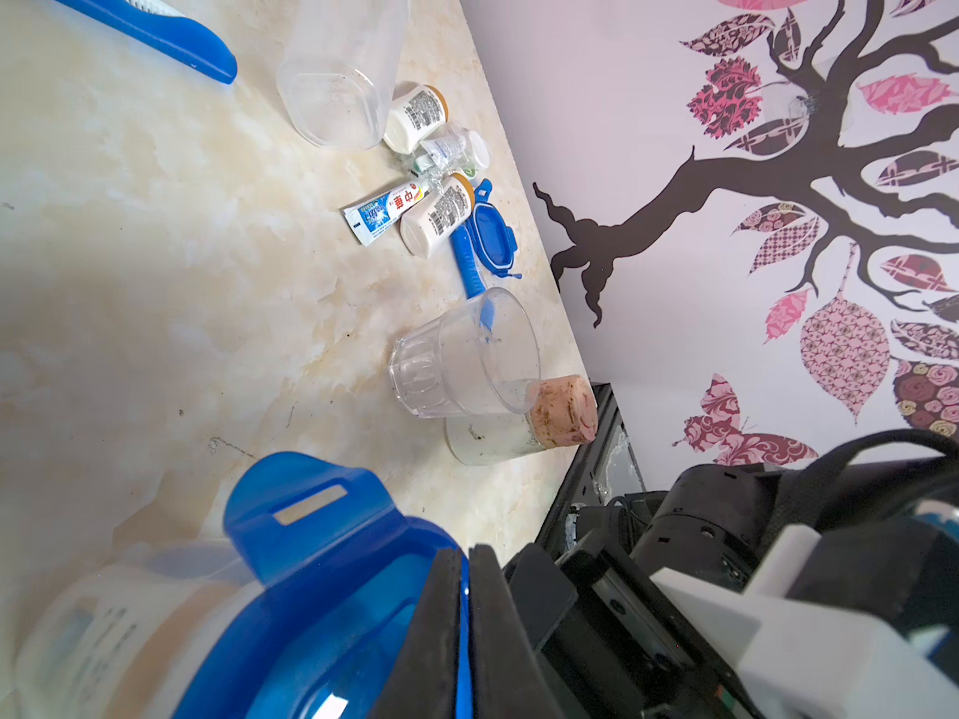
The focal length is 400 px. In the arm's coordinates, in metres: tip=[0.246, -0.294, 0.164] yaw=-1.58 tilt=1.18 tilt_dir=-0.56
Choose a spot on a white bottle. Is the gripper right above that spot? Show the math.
White bottle: at (428, 223)
Going straight down, the gripper lands at: (193, 560)
Gap right in the picture ≈ 0.114 m
Gap up in the picture ≈ 0.244 m
Picture right, in the arm's axes = (cos(yaw), sin(yaw)) = (cos(-1.58), sin(-1.58)) = (-0.009, -1.000)
Picture up, in the arm's axes = (-sin(yaw), cos(yaw)) = (1.000, -0.009)
Move = gap right · picture right + gap up · picture up = 0.114 · (-0.009, -1.000) + 0.244 · (1.000, -0.009) = (0.243, -0.116) m
New position = tip + move = (0.246, -0.294) + (0.243, -0.116) = (0.489, -0.410) m
Length of the move = √(0.243² + (-0.116)²) = 0.269 m
Lined up (within 0.02 m)? 0.269 ≥ 0.02, so no
